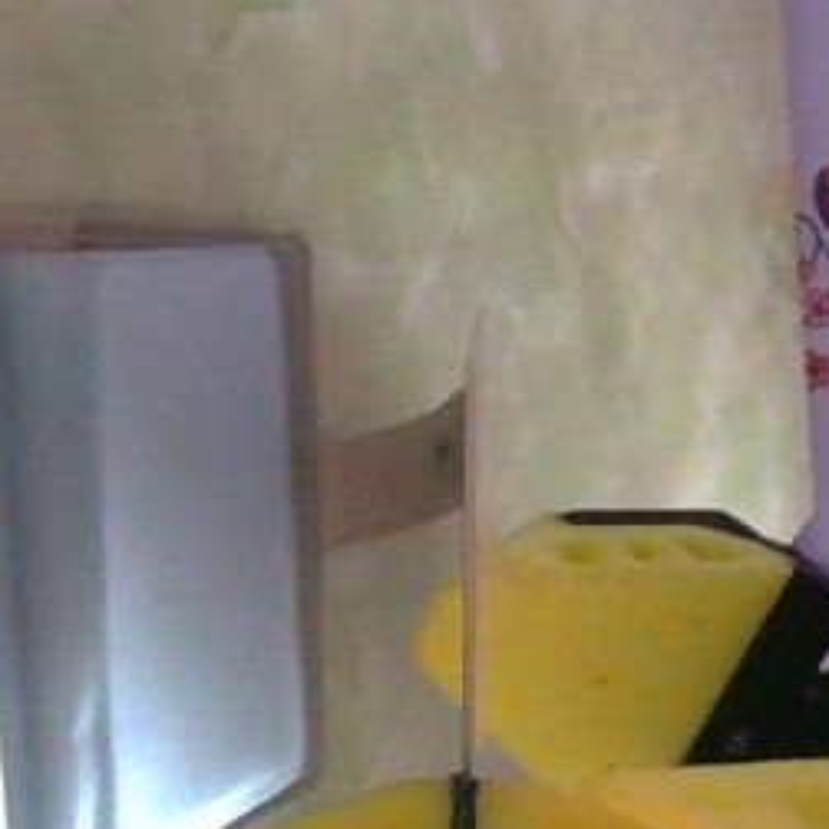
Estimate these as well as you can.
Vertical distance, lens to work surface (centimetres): 14
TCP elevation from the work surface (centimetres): 9
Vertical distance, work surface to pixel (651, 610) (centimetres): 7
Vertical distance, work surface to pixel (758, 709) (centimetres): 8
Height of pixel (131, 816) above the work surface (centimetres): 0
